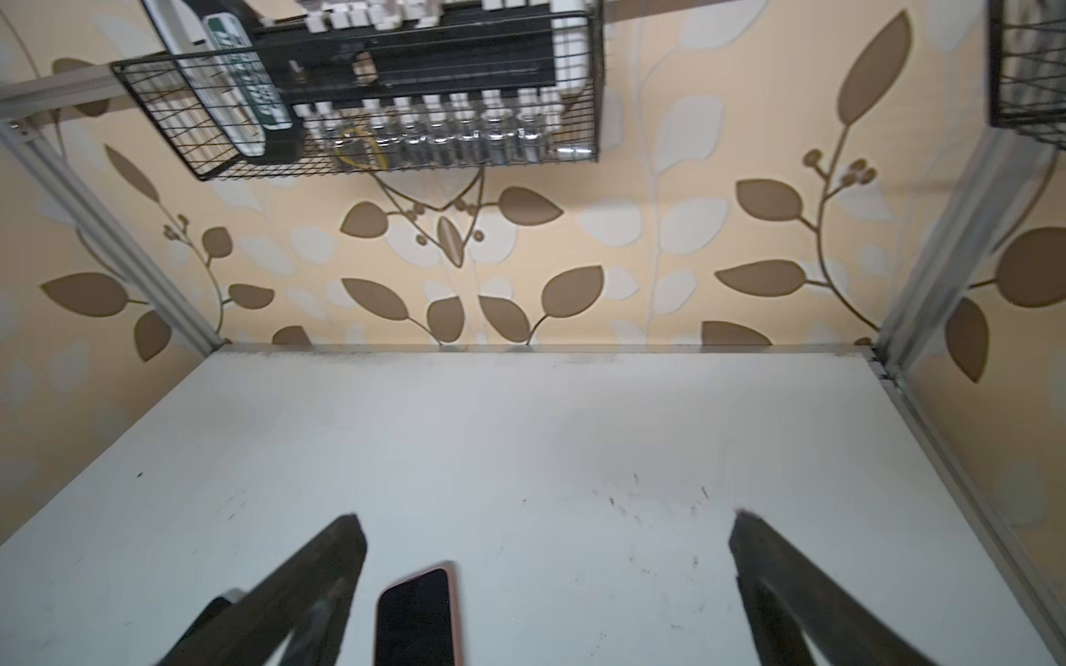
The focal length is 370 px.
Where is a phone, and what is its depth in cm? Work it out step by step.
Location: (416, 639)
Edges: (376, 616), (456, 616)
Size in the image = 456 − 376 = 80 px
True size ≈ 7.9 cm
Depth = focal length × true size ÷ size in the image = 370 × 7.9 ÷ 80 = 36.5 cm
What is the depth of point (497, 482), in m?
0.44
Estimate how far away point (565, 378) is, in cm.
54.7
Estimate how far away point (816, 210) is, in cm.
44.5
